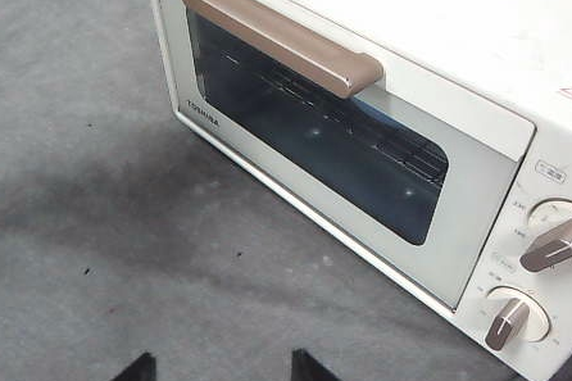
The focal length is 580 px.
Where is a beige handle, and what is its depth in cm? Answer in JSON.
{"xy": [343, 71], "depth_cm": 29.2}
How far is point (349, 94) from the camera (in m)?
0.291
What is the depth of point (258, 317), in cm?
42.7
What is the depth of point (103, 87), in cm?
61.0
